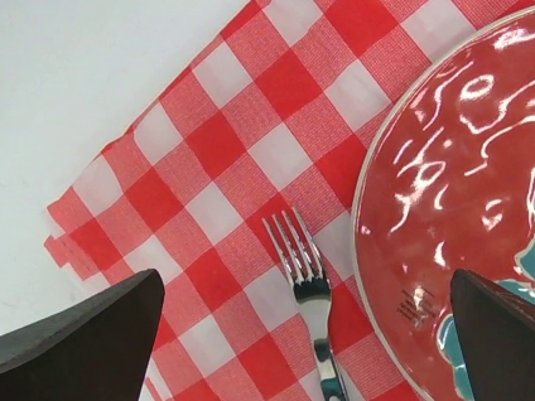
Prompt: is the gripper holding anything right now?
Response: no, there's nothing held between its jaws.

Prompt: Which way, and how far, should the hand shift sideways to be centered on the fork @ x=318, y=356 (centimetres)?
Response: 0.7 to the right

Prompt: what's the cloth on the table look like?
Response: red and white checkered

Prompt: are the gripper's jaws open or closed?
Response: open

